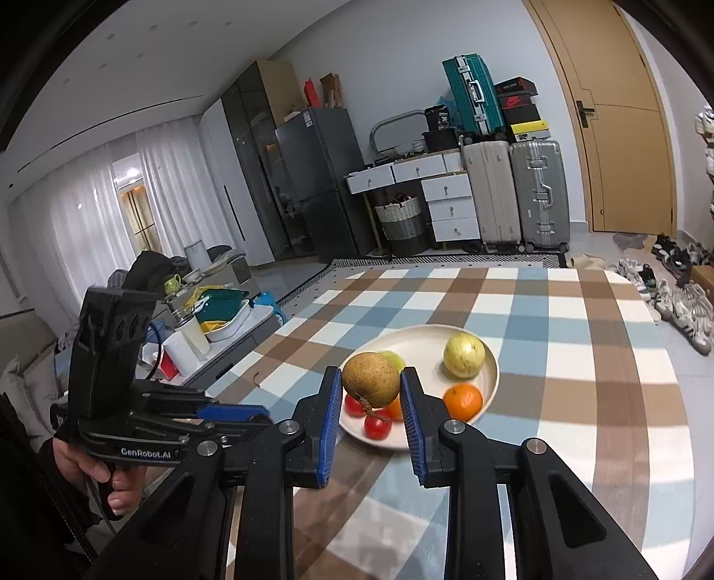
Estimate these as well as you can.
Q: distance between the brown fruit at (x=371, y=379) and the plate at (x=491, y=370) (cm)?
22.1 centimeters

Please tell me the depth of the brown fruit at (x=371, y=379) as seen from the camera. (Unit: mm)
114 millimeters

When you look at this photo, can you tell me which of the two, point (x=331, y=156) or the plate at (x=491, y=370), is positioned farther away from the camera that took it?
point (x=331, y=156)

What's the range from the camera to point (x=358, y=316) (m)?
0.524 meters

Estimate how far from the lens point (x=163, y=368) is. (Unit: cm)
67.5 centimeters

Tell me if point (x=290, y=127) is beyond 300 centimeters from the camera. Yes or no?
no

